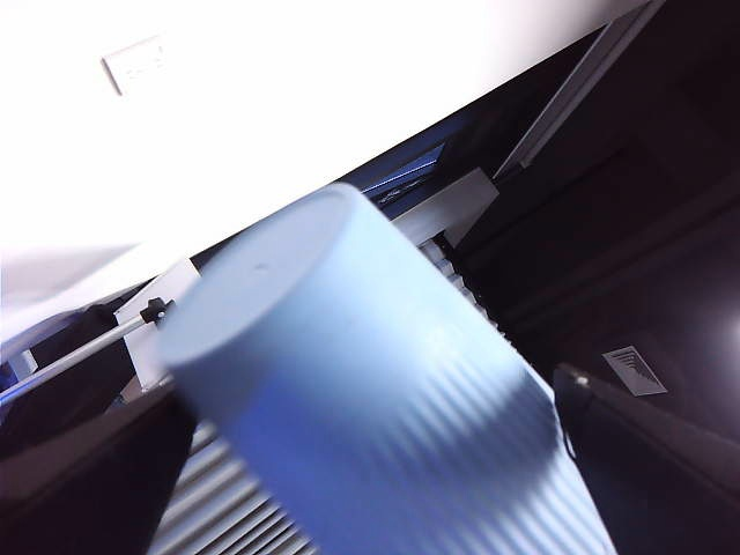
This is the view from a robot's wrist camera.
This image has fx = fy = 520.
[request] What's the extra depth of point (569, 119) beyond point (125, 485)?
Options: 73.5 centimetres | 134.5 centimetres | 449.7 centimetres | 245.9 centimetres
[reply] 245.9 centimetres
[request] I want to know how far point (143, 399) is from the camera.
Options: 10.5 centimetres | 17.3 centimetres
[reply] 10.5 centimetres
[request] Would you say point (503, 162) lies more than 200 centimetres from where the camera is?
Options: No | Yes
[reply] Yes
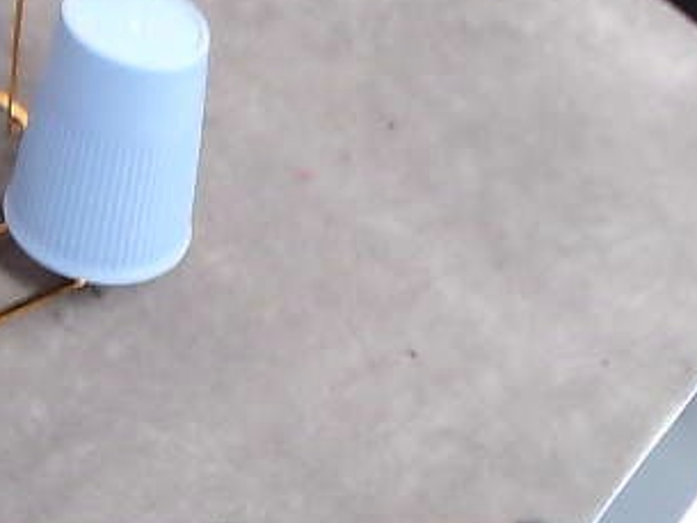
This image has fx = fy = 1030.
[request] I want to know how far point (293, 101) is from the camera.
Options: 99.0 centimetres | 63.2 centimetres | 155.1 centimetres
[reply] 63.2 centimetres
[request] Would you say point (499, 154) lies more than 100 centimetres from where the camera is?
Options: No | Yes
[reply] No
